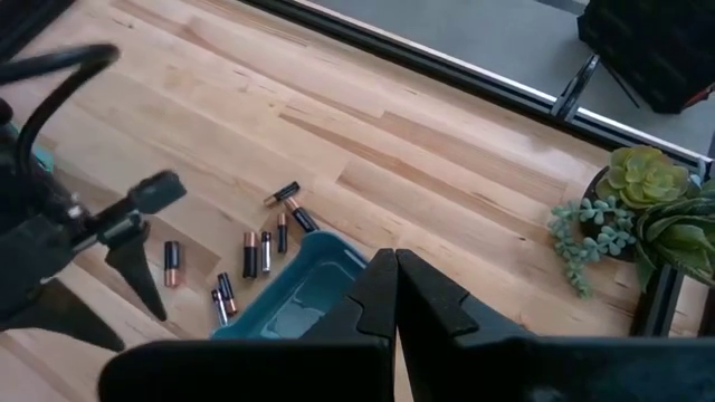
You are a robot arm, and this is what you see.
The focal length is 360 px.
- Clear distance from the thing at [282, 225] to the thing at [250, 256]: 2.1 centimetres
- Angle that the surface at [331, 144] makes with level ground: 0 degrees
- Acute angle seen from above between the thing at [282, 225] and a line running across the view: 85 degrees
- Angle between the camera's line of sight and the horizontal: 68 degrees
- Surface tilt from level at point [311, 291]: 10 degrees
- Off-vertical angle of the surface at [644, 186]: 74 degrees
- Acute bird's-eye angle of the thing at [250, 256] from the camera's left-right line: 87 degrees
